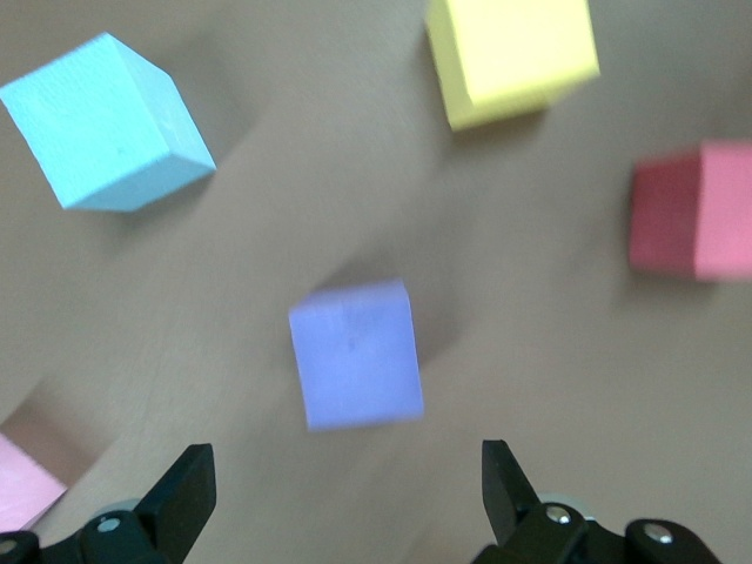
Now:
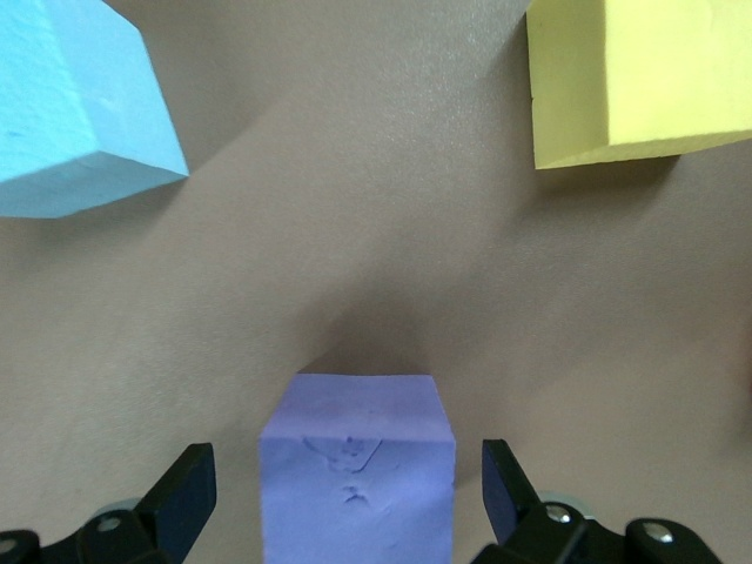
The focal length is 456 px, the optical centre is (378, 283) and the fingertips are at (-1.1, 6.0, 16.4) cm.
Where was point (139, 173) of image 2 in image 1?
[188, 169]
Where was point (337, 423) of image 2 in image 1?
[337, 305]
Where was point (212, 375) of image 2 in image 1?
[251, 303]
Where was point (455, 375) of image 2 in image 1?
[417, 276]
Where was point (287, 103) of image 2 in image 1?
[275, 109]
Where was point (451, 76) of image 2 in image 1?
[383, 73]
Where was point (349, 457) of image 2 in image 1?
[346, 321]
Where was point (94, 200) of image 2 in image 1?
[157, 193]
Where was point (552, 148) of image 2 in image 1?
[453, 112]
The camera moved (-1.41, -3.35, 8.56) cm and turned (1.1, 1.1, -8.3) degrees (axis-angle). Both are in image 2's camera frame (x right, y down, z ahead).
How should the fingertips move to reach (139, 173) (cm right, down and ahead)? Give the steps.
Match in image 1: (188, 169)
Lens distortion: small
Corrected for the turn = (188, 169) rotated by (-1.1, -1.1, 8.3) degrees = (197, 150)
Parallax in x = 197 − 139 = 58 px
Pixels from centre = 197 − 378 = -181 px
Depth = (focal length × move right − pixels from centre × move ahead) ÷ parallax = (456 × (-1.41) − (-181) × 8.56) ÷ 58 = (-642.96 − (-1549.36)) ÷ 58 = 906.4 ÷ 58 = 15.6 cm
Right of the camera = (x − centre x) × depth ÷ focal length = (139 − 378) × 15.6 ÷ 456 = -8.2 cm
Down from the camera = (y − centre y) × depth ÷ focal length = (173 − 283) × 15.6 ÷ 456 = -3.8 cm
From the fingertips = (right, down, depth) − fingertips = (-8.2, -3.8, 15.6) − (-1.1, 6.0, 16.4) = (-7.1, -9.8, -0.8) cm
Between the fingers? no
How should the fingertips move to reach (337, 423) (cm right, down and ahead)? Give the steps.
Match in image 1: (337, 305)
Lens distortion: small
Corrected for the turn = (337, 305) rotated by (-1.1, -1.1, 8.3) degrees = (325, 307)
Parallax in y = 307 − 423 = -116 px
Pixels from centre = 307 − 283 = 24 px
Depth = (focal length × move down − pixels from centre × move ahead) ÷ parallax = (456 × (-3.35) − 24 × 8.56) ÷ (-116) = (-1527.6 − 205.44) ÷ (-116) = -1733.04 ÷ (-116) = 14.9 cm
Right of the camera = (x − centre x) × depth ÷ focal length = (337 − 378) × 14.9 ÷ 456 = -1.3 cm
Down from the camera = (y − centre y) × depth ÷ focal length = (423 − 283) × 14.9 ÷ 456 = 4.6 cm
From the fingertips = (right, down, depth) − fingertips = (-1.3, 4.6, 14.9) − (-1.1, 6.0, 16.4) = (-0.2, -1.4, -1.5) cm
Between the fingers? maybe
